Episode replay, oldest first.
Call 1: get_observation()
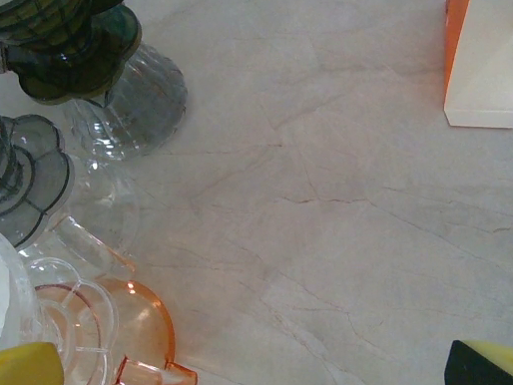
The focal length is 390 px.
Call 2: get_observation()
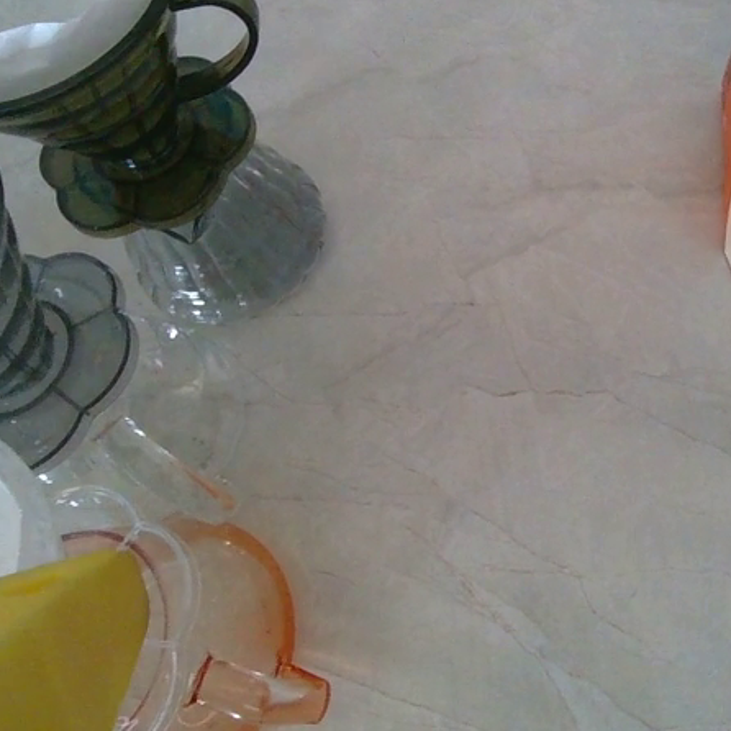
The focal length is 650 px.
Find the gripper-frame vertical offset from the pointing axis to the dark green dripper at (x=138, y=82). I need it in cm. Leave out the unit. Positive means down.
-5.4
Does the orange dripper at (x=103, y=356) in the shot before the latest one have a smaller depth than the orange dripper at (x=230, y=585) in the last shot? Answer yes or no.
Yes.
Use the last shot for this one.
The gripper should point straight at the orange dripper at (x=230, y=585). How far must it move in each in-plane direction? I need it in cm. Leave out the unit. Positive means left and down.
(+10.3, +15.7)
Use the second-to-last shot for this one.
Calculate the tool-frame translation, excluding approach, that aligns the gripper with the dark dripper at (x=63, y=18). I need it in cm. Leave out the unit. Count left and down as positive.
(+10.7, -7.5)
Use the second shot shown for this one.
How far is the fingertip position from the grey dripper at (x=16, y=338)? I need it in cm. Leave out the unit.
21.9
